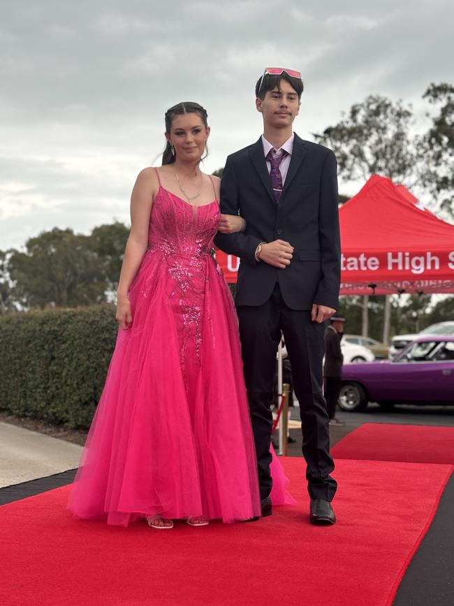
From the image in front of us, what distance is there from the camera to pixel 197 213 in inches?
160

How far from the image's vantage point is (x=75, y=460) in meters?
7.55

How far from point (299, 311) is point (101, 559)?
4.91 feet

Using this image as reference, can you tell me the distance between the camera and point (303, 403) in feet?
13.3

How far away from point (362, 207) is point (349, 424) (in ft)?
14.3

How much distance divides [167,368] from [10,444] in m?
5.25

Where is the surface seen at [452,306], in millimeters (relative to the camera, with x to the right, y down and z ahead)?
(16807, 261, 59844)

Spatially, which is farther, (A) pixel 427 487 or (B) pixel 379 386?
(B) pixel 379 386

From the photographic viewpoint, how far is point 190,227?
406cm

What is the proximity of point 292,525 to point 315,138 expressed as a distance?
22.0 meters

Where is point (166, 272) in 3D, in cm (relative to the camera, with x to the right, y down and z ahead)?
(-31, -15, 405)

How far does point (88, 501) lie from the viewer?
154 inches

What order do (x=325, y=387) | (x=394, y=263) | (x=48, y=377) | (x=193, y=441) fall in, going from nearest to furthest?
(x=193, y=441) → (x=394, y=263) → (x=48, y=377) → (x=325, y=387)

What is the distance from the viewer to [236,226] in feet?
13.4

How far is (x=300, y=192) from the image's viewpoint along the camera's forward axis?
13.1ft

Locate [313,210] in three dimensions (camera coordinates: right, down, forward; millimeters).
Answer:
(434, -463, 4000)

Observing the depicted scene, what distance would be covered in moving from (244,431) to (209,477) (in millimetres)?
297

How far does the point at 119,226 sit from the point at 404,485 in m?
51.2

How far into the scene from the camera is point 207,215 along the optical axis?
407cm

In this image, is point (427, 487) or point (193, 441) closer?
point (193, 441)

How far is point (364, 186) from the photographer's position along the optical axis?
363 inches

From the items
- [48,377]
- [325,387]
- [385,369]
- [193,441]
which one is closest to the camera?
[193,441]

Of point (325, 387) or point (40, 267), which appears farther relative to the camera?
point (40, 267)
